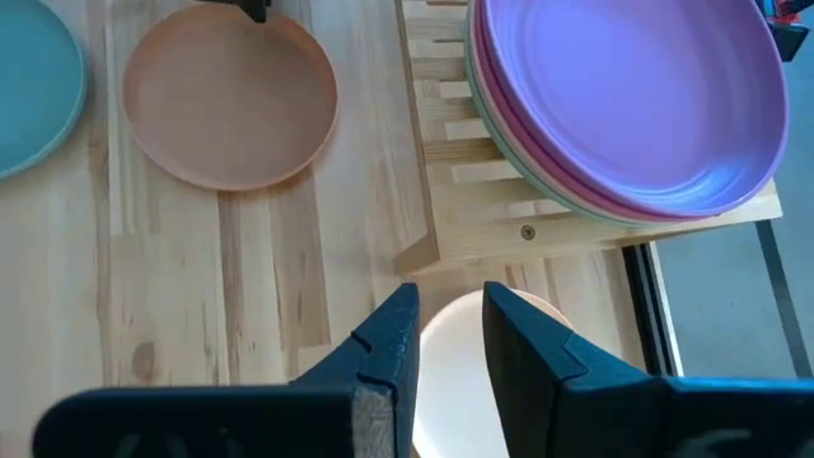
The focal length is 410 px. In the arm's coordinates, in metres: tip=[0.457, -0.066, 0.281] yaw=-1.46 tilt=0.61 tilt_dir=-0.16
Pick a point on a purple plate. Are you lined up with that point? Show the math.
Purple plate: at (642, 83)
Where the gripper would land, going straight down: (369, 316)
Offset right in the image ≈ 0.139 m
Offset up in the image ≈ 0.130 m
Image right, in the arm's axes = (cos(yaw), sin(yaw)) = (cos(-1.46), sin(-1.46)) = (0.111, -0.994)
Image up, in the arm's axes = (-sin(yaw), cos(yaw)) = (0.994, 0.111)
Move = offset right · image right + offset up · image up = 0.139 · (0.111, -0.994) + 0.130 · (0.994, 0.111) = (0.145, -0.124) m
Goal = tip + move = (0.457, -0.066) + (0.145, -0.124) = (0.602, -0.190) m
Distance to move = √(0.145² + (-0.124)²) = 0.191 m
Lined up (within 0.02 m)? 0.191 ≥ 0.02, so no
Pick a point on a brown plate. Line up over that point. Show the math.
Brown plate: at (230, 83)
Where the gripper would land, going straight down: (369, 316)
Offset right in the image ≈ -0.141 m
Offset up in the image ≈ 0.220 m
Image right, in the arm's axes = (cos(yaw), sin(yaw)) = (cos(-1.46), sin(-1.46)) = (0.111, -0.994)
Image up, in the arm's axes = (-sin(yaw), cos(yaw)) = (0.994, 0.111)
Move = offset right · image right + offset up · image up = -0.141 · (0.111, -0.994) + 0.220 · (0.994, 0.111) = (0.203, 0.165) m
Goal = tip + move = (0.457, -0.066) + (0.203, 0.165) = (0.660, 0.099) m
Distance to move = √(0.203² + 0.165²) = 0.262 m
Lined up before moving (within 0.02 m)? 0.262 ≥ 0.02, so no
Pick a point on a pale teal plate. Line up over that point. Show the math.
Pale teal plate: at (43, 76)
Where the gripper would land, going straight down: (369, 316)
Offset right in the image ≈ -0.293 m
Offset up in the image ≈ 0.204 m
Image right, in the arm's axes = (cos(yaw), sin(yaw)) = (cos(-1.46), sin(-1.46)) = (0.111, -0.994)
Image up, in the arm's axes = (-sin(yaw), cos(yaw)) = (0.994, 0.111)
Move = offset right · image right + offset up · image up = -0.293 · (0.111, -0.994) + 0.204 · (0.994, 0.111) = (0.170, 0.314) m
Goal = tip + move = (0.457, -0.066) + (0.170, 0.314) = (0.627, 0.248) m
Distance to move = √(0.170² + 0.314²) = 0.357 m
Lined up before moving (within 0.02 m)? 0.357 ≥ 0.02, so no
